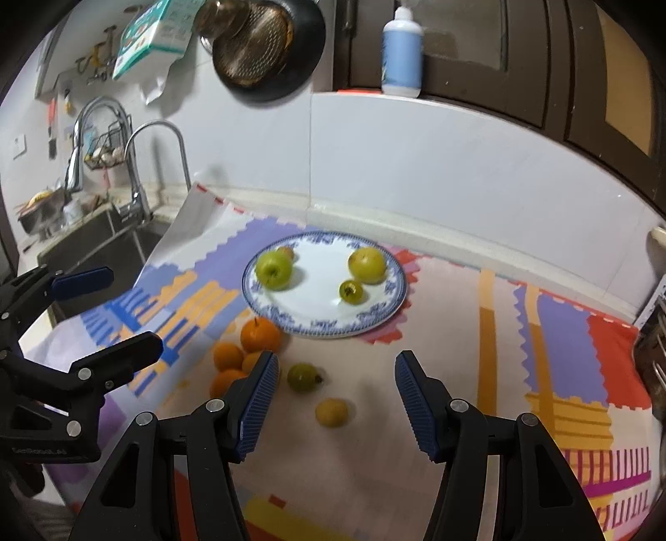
<question>Any idea how wide the green apple at [274, 271] is?</question>
<answer>0.049 meters.</answer>
<question>From where the camera stands, is the small green fruit at [303, 377] or the green apple at [274, 271] closer?</question>
<answer>The small green fruit.</answer>
<question>Give me the depth of the yellow-green fruit at [366, 264].</question>
<answer>0.317 meters.</answer>
<question>quick check: the small yellow fruit at [331, 412] or the blue-rimmed white plate at [375, 321] closer to cam?</question>
<answer>The small yellow fruit.</answer>
